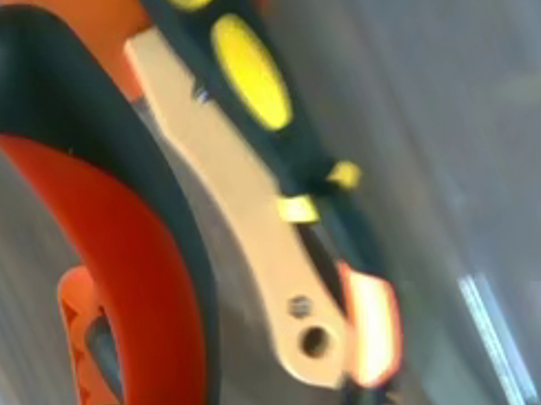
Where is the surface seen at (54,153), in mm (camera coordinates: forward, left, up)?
(72, 22, 5)

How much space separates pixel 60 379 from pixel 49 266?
3.9 centimetres

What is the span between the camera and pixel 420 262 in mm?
266

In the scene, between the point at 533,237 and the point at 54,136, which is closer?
the point at 54,136

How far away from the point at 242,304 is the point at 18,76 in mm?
190

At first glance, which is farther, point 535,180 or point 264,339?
point 535,180

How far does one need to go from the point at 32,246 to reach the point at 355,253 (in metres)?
0.11

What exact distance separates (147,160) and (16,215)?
17.1 centimetres

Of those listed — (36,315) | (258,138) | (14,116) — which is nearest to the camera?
(14,116)

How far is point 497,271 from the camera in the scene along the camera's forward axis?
272mm

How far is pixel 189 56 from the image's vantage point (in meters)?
0.20

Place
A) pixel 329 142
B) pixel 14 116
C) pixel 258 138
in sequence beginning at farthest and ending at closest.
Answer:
pixel 329 142, pixel 258 138, pixel 14 116

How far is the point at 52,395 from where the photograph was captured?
238 millimetres

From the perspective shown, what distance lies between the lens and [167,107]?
223mm

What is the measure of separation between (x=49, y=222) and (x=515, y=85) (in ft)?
0.56

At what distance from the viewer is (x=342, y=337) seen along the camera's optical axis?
0.782 ft

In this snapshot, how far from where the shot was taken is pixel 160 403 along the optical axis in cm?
8.1

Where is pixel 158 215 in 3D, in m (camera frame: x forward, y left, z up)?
(0.077, 0.012, -0.001)

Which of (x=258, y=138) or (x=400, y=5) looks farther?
(x=400, y=5)

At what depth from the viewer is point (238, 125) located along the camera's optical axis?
0.21m

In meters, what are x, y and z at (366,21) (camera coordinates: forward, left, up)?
(0.257, -0.033, 0.064)

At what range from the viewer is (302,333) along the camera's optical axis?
23.8cm

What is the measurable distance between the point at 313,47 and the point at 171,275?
0.612 ft
